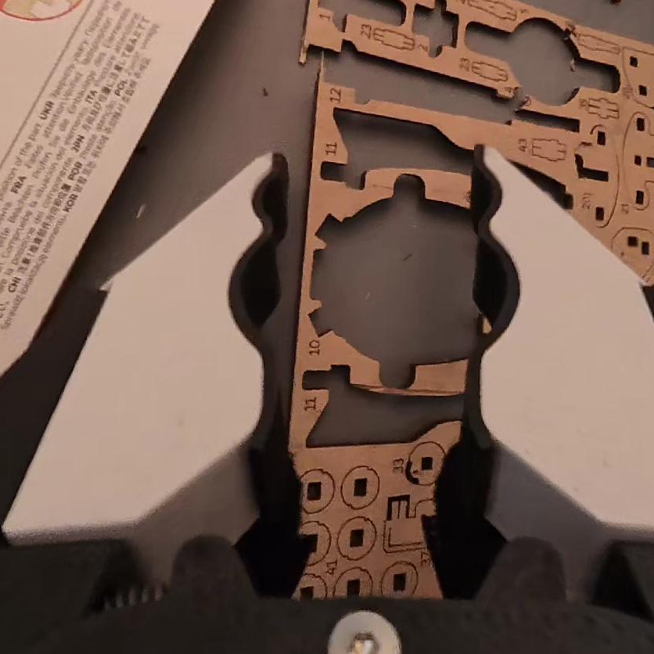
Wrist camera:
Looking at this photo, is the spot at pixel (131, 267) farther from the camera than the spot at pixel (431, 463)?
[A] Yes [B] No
B
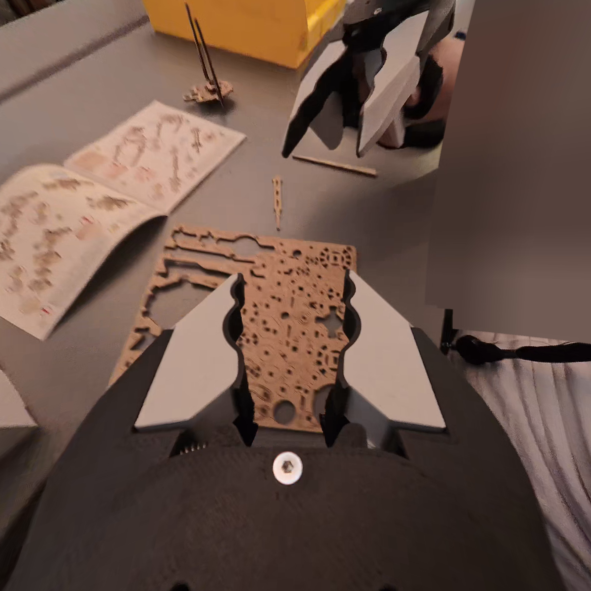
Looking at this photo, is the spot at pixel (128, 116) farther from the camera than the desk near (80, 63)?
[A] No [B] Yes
A
